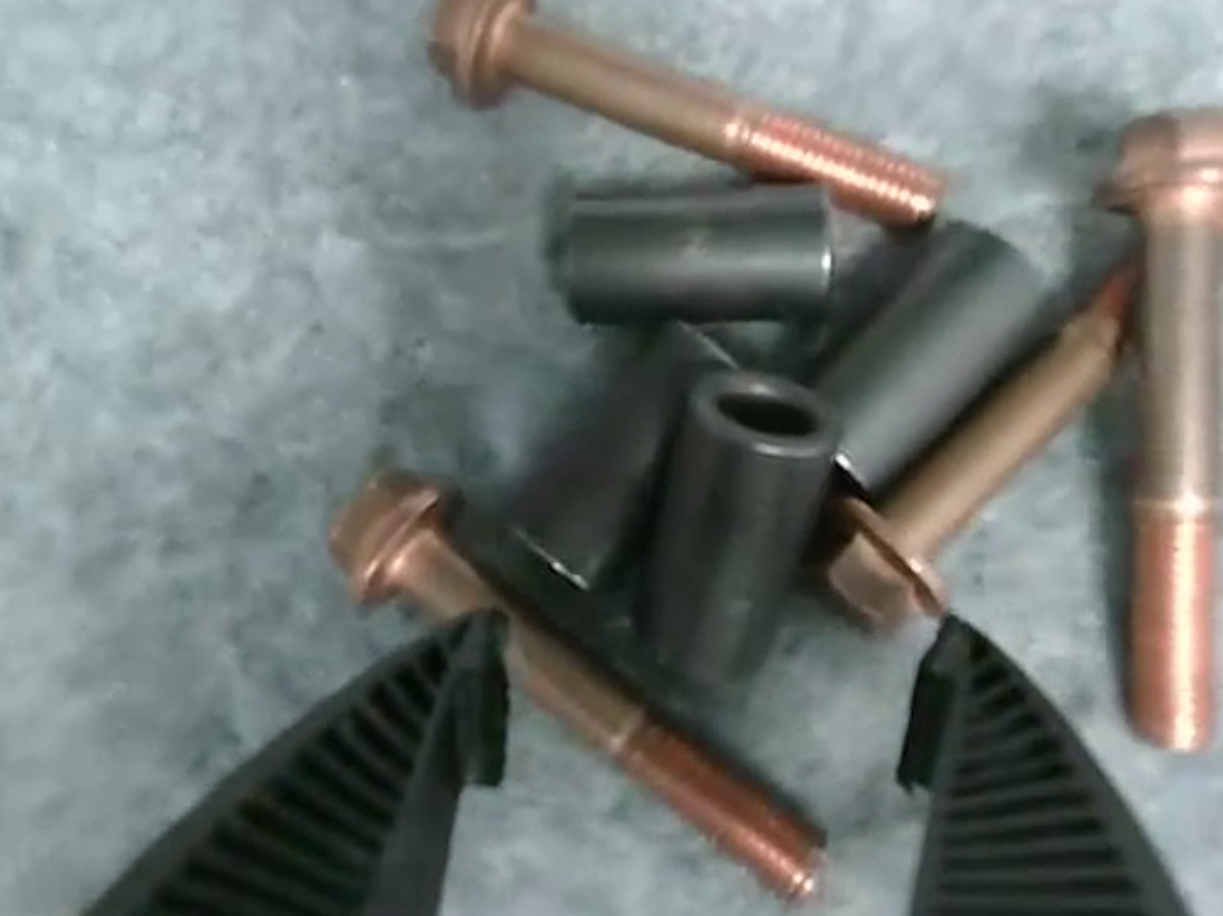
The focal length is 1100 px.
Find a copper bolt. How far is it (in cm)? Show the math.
Pixel: (391, 544)
Endpoints: (349, 501), (792, 897)
Apparent span = sqrt((792 - 349)^2 + (897 - 501)^2) = 594 px
Physical span ≈ 7.3 cm
Distance from the camera = focal length * physical span / apparent span = 1100 * 7.3 / 594 = 13.5 cm
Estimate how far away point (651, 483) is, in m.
0.132
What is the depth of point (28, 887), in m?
0.150
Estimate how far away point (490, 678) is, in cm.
11.7
